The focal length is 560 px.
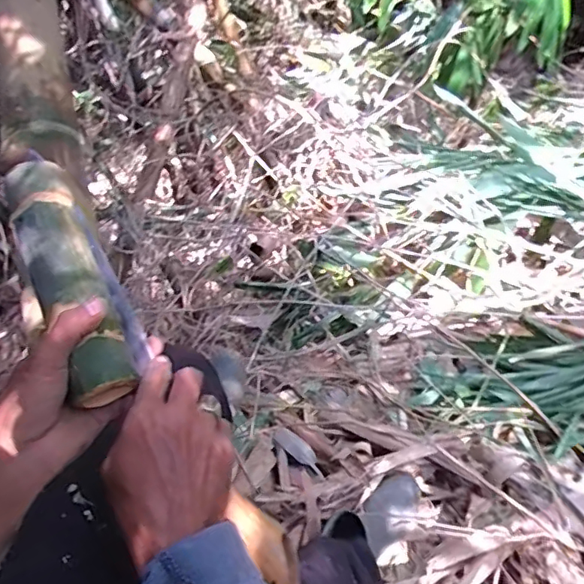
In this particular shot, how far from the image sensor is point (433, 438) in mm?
1253

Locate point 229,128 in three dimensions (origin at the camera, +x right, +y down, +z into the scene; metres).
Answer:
(-0.241, -0.633, 2.140)

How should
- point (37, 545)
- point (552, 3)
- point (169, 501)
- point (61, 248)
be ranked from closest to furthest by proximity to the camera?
1. point (169, 501)
2. point (61, 248)
3. point (37, 545)
4. point (552, 3)

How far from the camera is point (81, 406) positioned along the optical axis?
400mm

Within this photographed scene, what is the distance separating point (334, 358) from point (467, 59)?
1539 millimetres

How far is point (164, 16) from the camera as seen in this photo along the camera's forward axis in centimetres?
186.6

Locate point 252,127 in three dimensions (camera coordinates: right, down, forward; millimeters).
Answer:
(-142, -583, 1968)

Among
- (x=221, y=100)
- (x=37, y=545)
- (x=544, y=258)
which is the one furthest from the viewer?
(x=221, y=100)

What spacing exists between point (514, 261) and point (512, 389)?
17.51 inches

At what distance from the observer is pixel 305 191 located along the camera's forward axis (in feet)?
6.642

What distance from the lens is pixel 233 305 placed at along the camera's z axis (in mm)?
1807

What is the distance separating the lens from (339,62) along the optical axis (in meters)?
2.671

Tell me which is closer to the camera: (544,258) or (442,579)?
(442,579)

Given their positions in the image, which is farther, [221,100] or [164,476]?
[221,100]

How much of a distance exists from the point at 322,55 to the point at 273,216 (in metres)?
1.049

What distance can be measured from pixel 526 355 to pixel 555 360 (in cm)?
6.0

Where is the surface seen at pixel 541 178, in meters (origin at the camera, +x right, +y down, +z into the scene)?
(0.714, -0.326, 1.630)

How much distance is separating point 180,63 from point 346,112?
2.065 feet

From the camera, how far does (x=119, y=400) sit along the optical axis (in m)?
0.430

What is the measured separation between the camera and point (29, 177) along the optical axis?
17.25 inches

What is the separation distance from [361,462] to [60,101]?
3.112 feet

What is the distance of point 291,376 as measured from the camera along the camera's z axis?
1.607 meters

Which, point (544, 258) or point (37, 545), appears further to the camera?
point (544, 258)
